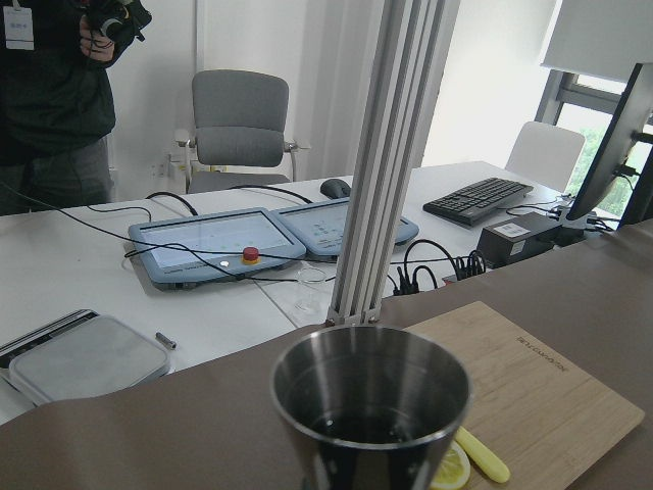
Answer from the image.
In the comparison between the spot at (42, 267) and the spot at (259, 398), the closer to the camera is the spot at (259, 398).
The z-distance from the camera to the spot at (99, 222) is 39 inches.
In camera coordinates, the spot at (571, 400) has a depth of 21 inches.
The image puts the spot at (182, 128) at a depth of 94 inches.
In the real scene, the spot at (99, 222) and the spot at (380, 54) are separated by 30 inches, point to point.
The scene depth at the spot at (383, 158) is 20 inches.
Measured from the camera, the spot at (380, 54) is 18 inches away.
